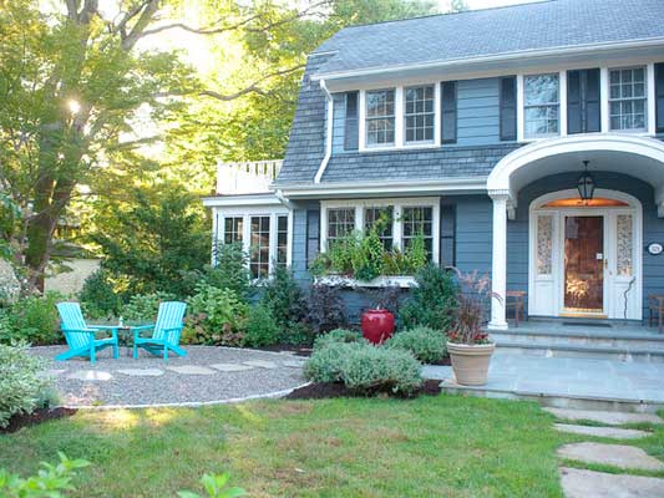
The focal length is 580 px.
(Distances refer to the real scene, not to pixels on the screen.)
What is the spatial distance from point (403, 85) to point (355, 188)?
2.42m

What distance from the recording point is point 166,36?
1991 cm

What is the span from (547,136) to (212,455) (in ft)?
29.1

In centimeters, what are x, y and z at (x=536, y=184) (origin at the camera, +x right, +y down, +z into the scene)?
(380, -119, 1091)

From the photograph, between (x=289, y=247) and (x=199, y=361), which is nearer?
(x=199, y=361)

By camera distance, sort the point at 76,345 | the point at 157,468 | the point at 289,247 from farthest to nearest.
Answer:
1. the point at 289,247
2. the point at 76,345
3. the point at 157,468

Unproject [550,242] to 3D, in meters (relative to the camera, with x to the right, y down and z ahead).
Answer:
(4.06, -0.13, 10.96)

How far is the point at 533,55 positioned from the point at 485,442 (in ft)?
26.1

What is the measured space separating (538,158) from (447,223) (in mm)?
2111

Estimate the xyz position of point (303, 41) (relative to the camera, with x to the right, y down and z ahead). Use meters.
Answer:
(-0.94, -6.80, 19.14)

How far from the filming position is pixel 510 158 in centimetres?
935

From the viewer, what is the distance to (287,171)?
12.1m

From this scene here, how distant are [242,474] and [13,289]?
9.61 meters

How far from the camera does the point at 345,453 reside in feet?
13.5

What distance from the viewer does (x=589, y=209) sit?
1074 cm

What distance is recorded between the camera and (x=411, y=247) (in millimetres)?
10889

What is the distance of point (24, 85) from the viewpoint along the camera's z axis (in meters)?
11.8

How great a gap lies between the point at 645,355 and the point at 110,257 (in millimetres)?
10587

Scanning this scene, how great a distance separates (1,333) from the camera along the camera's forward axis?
9.12m

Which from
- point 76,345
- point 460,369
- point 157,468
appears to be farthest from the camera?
point 76,345

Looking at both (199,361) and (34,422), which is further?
(199,361)

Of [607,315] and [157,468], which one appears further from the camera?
[607,315]

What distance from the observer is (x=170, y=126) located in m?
19.4
